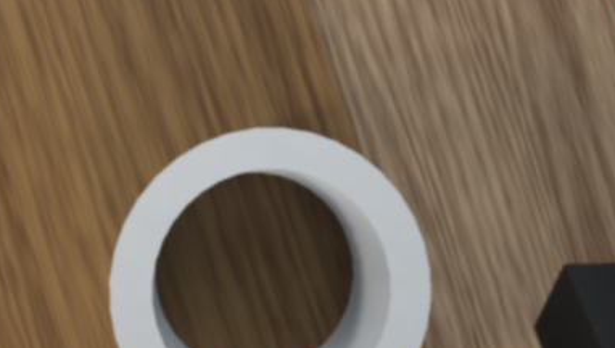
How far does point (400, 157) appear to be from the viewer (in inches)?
11.55

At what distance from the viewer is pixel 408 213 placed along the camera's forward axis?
0.241m

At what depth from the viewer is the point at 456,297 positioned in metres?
0.296

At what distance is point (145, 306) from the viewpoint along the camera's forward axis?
225mm
